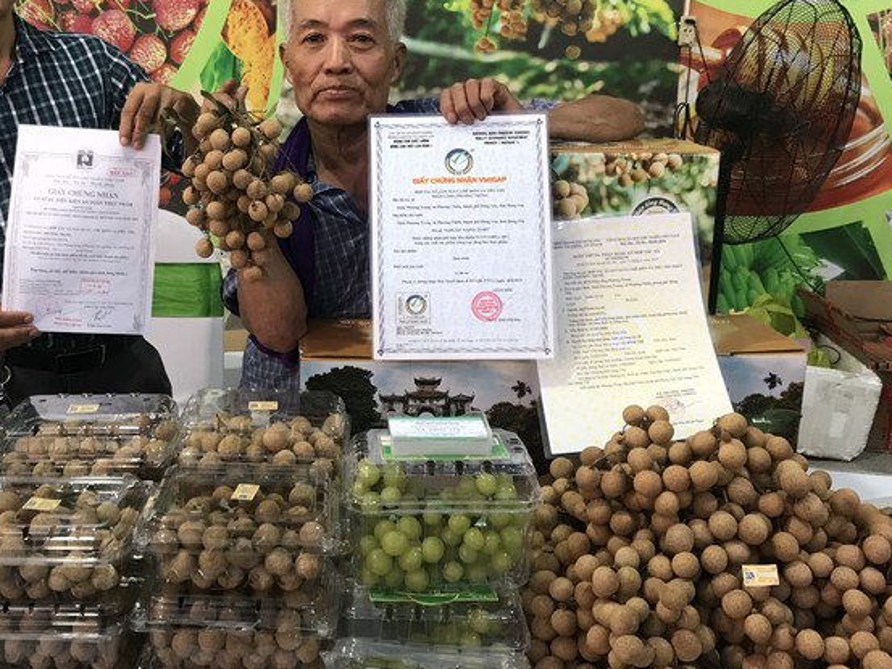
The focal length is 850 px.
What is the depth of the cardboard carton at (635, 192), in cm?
149.2
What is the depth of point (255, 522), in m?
1.022
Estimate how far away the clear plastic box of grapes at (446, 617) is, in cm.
106.1
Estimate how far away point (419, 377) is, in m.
1.426
